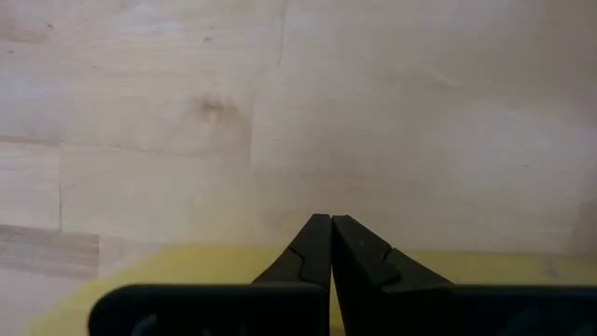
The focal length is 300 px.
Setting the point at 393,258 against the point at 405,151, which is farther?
the point at 405,151

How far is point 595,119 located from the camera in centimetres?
13.7

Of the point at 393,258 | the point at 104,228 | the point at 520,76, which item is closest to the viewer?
the point at 393,258

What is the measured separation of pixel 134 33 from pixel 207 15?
0.120ft

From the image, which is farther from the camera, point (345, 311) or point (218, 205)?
point (218, 205)

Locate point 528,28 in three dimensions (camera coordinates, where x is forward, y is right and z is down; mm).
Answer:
(133, 102, -63)

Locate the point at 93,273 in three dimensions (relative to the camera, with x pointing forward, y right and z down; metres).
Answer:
(0.162, -0.112, 0.057)

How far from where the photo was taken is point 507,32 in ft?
0.438

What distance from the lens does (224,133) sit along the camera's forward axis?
0.147 m

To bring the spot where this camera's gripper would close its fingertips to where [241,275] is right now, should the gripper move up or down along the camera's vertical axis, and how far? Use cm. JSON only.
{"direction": "down", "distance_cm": 3.1}

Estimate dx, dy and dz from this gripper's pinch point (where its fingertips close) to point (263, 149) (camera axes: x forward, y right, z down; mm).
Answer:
(38, -28, -28)

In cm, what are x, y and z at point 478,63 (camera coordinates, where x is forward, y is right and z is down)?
(13.6, 8.2, -4.9)

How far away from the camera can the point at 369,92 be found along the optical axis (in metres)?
0.141

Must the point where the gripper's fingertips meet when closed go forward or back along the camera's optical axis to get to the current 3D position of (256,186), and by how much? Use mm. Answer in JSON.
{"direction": "forward", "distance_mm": 41}

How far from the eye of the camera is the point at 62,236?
16.0 centimetres

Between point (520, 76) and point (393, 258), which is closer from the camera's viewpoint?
point (393, 258)

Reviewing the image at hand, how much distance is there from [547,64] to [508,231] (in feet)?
0.260

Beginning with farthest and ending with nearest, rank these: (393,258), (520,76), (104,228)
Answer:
1. (104,228)
2. (520,76)
3. (393,258)

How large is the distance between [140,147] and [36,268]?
93 millimetres

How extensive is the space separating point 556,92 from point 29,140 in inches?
10.14

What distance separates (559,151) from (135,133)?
204 millimetres

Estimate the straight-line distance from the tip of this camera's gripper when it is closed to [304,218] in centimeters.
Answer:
4.3

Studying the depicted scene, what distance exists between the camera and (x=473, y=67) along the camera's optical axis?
0.136 meters

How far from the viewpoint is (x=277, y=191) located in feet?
0.492

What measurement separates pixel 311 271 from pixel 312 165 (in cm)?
8.8

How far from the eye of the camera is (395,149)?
0.144 metres

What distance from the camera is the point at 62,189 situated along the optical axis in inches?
6.15
